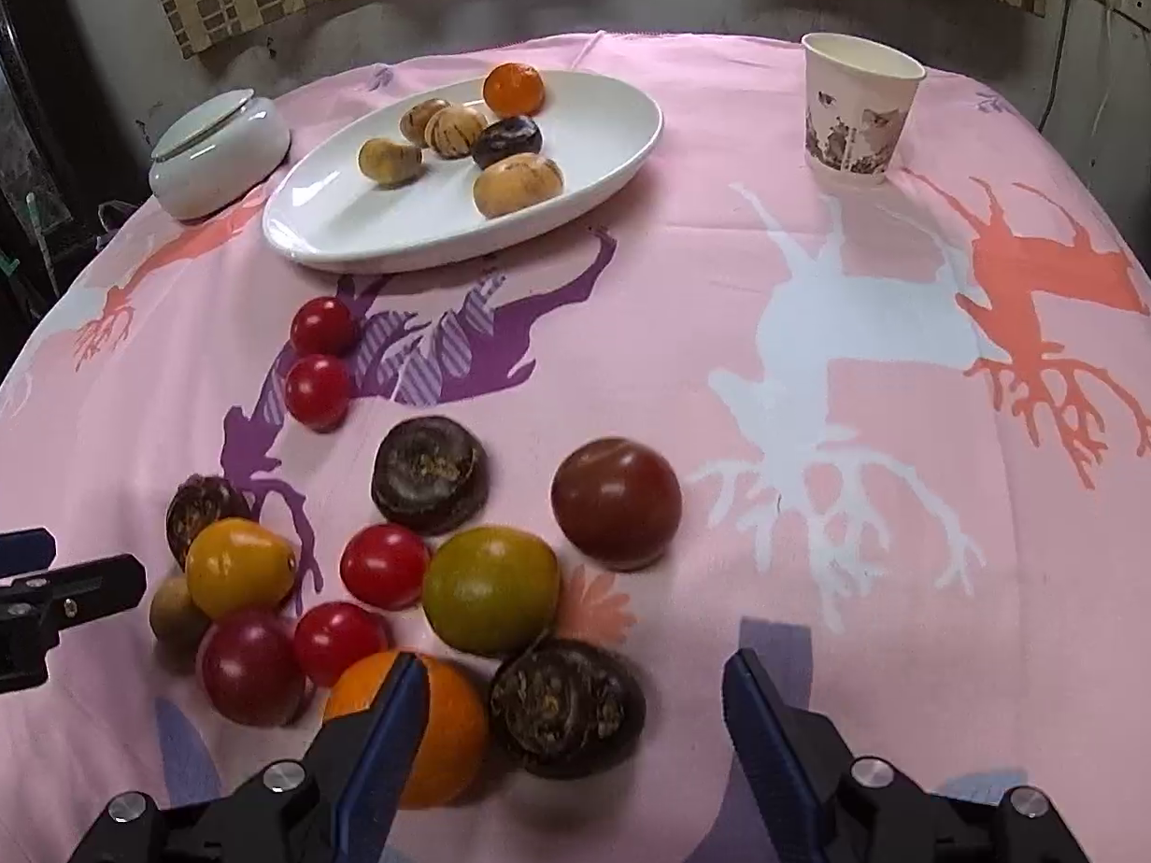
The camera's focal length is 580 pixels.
Operator: Facing the camera, which way do I nudge the paper cup so it gets nearer the dark knobbly fruit at (563, 704), my right or left?
Robot: Right
Operator: The arm nudges the red tomato at (381, 565) directly toward the paper cup. In which image direction does the red tomato at (381, 565) move, right or left?
Robot: Right
Operator: Would shifting the red tomato at (381, 565) to the right, in the camera's view, reduce its clearance from the dark knobbly fruit at (563, 704)?
Robot: Yes
Operator: If the image is split into two equal columns numbered 0 and 1 from the right, which holds the white plate at (330, 219), column 0 or column 1?
Robot: Column 1
